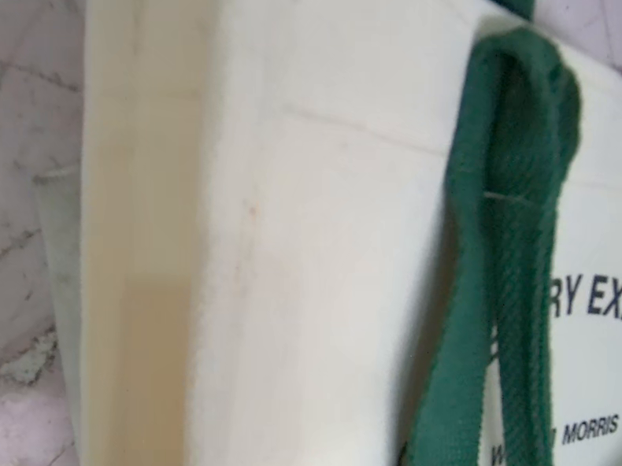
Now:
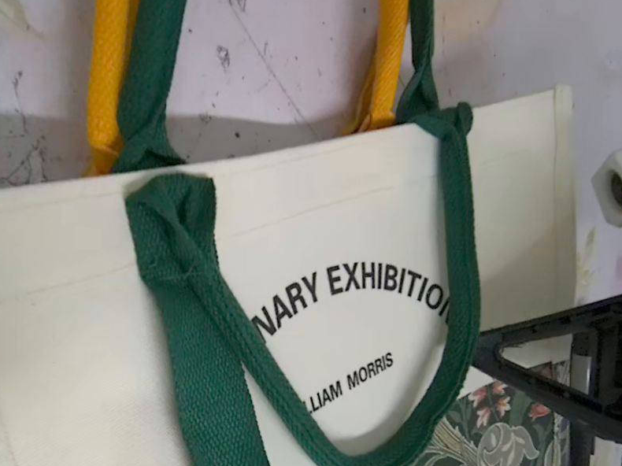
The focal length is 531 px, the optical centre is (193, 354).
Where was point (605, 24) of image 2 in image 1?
out of view
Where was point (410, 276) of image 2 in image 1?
out of view
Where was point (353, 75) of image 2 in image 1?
out of view
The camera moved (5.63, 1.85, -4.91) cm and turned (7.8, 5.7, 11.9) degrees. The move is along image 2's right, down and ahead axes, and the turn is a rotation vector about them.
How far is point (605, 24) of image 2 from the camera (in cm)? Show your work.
Same point in image 1: out of view, so can't triangulate
Estimated depth ≈ 43.7 cm
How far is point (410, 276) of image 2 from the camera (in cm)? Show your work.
Same point in image 1: out of view, so can't triangulate
Estimated depth ≈ 27.5 cm
